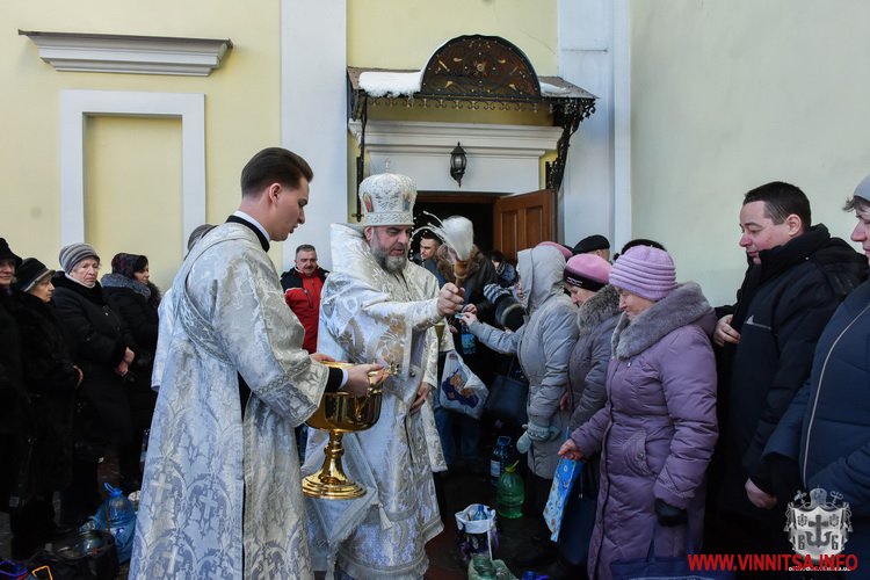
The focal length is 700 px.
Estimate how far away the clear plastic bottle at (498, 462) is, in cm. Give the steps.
Edge pixels: (502, 435), (494, 484)
Actual span ~ 36.2 cm
Span in the image = sqrt((502 - 494)**2 + (484 - 435)**2) = 50 px
Depth = focal length * actual span / span in the image = 700 * 36.2 / 50 = 506.8 cm
